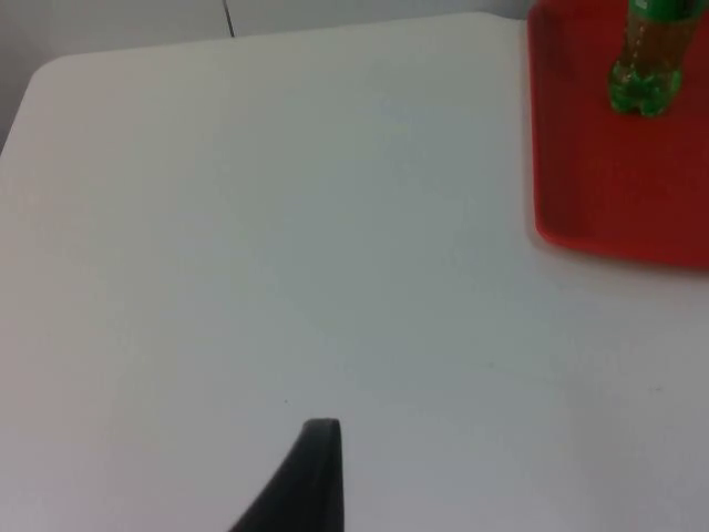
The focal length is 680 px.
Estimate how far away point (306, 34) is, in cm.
73.3
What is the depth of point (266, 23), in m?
0.73
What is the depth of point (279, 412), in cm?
44.5
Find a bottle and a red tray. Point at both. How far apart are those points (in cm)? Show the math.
Bottle: at (646, 74), depth ≈ 57.6 cm
Red tray: at (622, 182), depth ≈ 55.6 cm
Gap in the image plane ≈ 9.7 cm
Depth gap = 57.6 - 55.6 = 2.0 cm
Distance = sqrt(gap in the image plane^2 + depth gap^2) = sqrt(9.7^2 + 2.0^2) = 9.9 cm
